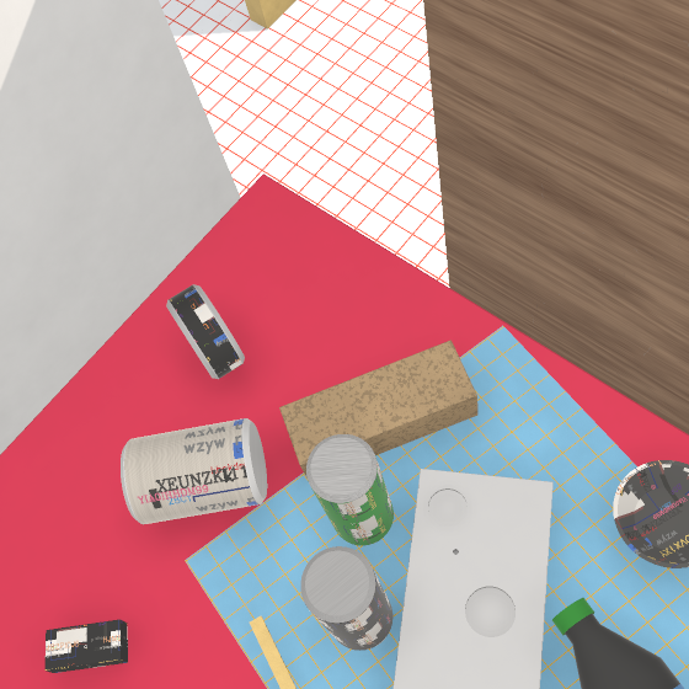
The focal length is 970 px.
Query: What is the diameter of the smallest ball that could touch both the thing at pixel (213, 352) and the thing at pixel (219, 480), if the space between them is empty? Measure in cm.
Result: 5
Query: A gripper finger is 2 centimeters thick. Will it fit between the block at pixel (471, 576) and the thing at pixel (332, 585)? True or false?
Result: False.
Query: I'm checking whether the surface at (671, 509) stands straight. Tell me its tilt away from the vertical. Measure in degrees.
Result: 90
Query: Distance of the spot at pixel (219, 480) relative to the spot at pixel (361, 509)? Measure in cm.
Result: 13
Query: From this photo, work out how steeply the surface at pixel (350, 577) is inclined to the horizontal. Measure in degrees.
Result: 0
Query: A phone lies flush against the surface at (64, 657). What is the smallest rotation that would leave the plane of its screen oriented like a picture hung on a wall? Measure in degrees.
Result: 90
